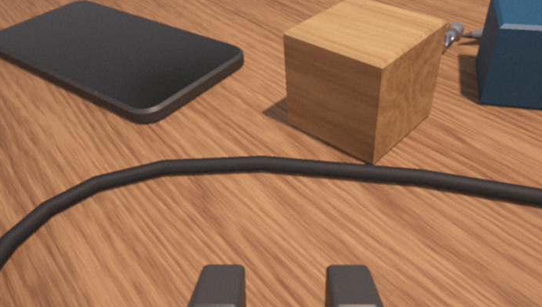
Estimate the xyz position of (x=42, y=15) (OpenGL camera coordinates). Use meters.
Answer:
(-0.151, 0.091, -0.304)

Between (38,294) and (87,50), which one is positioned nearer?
(38,294)

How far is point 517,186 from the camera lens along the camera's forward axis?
6.20 inches

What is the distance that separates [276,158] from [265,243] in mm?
38

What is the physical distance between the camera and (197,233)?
6.28 inches

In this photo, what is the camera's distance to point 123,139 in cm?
20.6

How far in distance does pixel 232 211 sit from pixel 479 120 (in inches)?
4.59

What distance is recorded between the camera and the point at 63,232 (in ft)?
0.540

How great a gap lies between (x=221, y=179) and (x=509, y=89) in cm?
13.2

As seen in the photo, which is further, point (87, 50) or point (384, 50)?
point (87, 50)

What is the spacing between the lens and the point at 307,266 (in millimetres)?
145

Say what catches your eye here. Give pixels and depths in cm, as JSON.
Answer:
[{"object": "phone", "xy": [117, 58], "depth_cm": 24.9}, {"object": "cube", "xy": [362, 74], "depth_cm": 15.9}, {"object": "bolt", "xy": [453, 33], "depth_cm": 24.8}]

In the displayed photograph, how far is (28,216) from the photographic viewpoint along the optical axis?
0.164 m

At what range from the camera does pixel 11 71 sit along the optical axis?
0.264m

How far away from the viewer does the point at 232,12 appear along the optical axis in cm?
31.0

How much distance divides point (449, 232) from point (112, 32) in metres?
0.223

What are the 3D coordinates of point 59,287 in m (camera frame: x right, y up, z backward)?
(-0.068, -0.043, -0.146)
